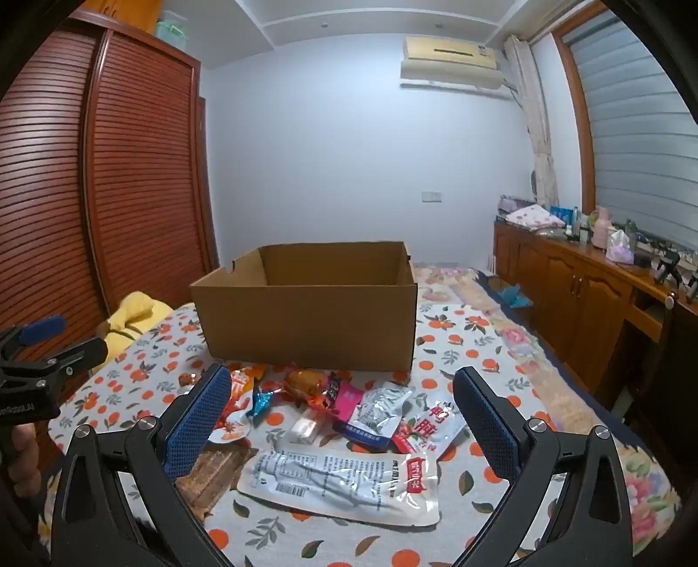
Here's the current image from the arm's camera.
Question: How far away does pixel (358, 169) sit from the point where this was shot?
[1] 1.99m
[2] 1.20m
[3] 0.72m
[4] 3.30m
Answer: [1] 1.99m

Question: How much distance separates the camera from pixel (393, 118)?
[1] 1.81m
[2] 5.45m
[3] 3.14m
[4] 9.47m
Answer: [1] 1.81m

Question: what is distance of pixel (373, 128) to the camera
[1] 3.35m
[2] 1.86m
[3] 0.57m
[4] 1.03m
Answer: [2] 1.86m

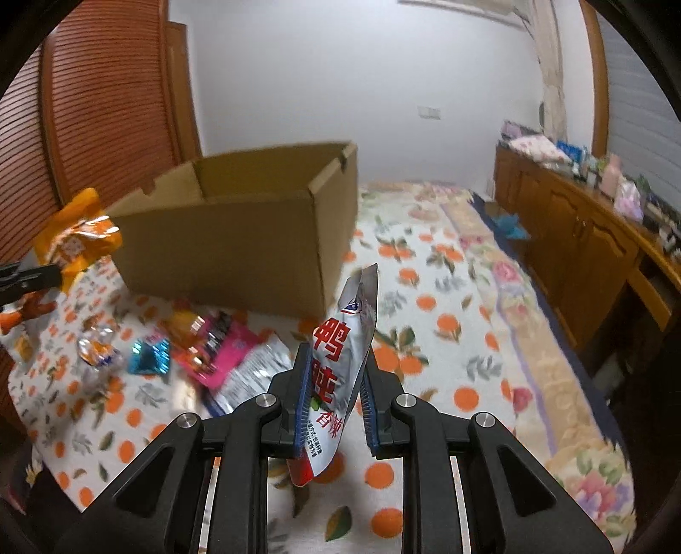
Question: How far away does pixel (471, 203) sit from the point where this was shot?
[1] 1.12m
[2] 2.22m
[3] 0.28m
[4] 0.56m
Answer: [1] 1.12m

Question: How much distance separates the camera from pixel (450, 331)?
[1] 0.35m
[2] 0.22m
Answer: [2] 0.22m

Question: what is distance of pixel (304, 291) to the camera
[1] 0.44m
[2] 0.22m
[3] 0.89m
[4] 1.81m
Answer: [2] 0.22m

